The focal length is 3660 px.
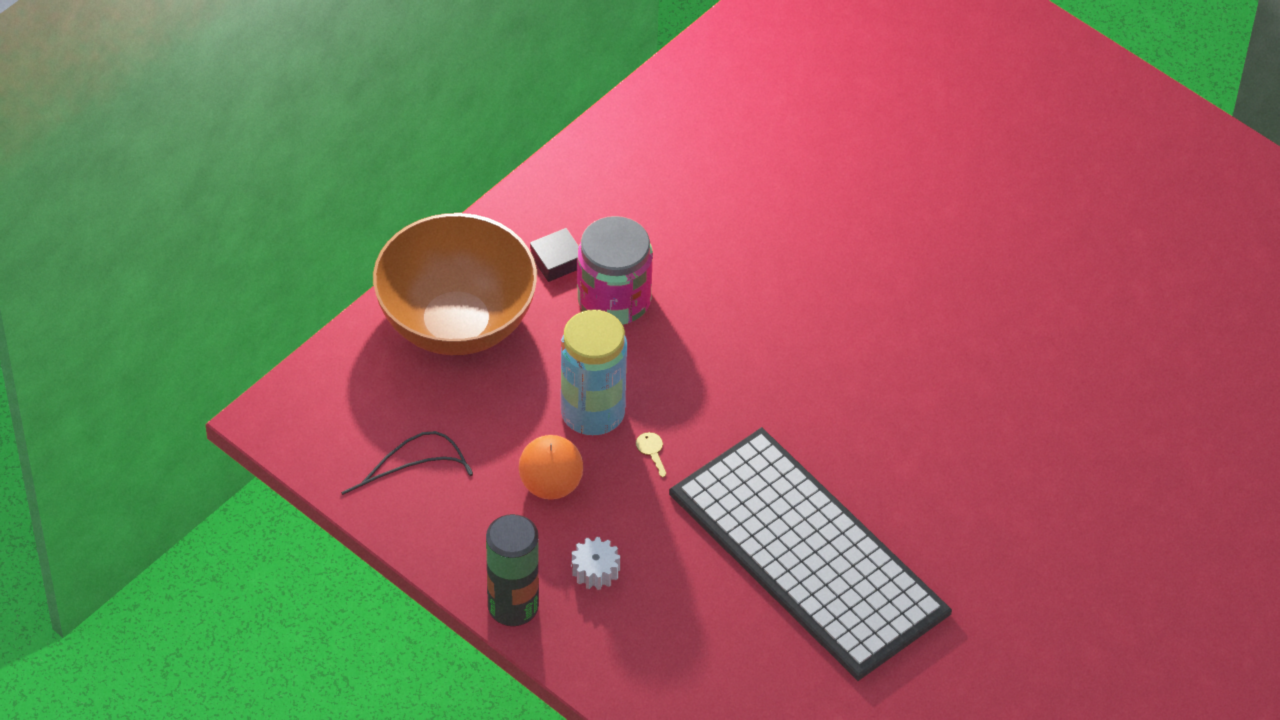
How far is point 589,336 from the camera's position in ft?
12.58

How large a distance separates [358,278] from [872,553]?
112.2cm

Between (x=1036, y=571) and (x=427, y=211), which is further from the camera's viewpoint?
(x=427, y=211)

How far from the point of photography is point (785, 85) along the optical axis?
424.1 centimetres

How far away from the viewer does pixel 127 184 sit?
4.17m

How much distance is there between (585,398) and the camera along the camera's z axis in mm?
3872

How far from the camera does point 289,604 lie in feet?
15.37

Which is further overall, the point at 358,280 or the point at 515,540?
the point at 358,280

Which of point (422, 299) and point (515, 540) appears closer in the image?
point (515, 540)

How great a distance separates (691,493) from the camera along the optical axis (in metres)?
3.87

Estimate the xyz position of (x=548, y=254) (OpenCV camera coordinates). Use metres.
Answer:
(-0.101, -0.117, 4.051)

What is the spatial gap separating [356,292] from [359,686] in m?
0.51

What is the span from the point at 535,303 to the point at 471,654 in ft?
2.48

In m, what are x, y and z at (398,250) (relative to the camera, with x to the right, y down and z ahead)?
(-0.264, -0.120, 4.008)

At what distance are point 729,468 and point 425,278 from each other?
16.40 inches

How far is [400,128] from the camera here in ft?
15.05

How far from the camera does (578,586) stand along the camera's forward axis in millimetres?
3812
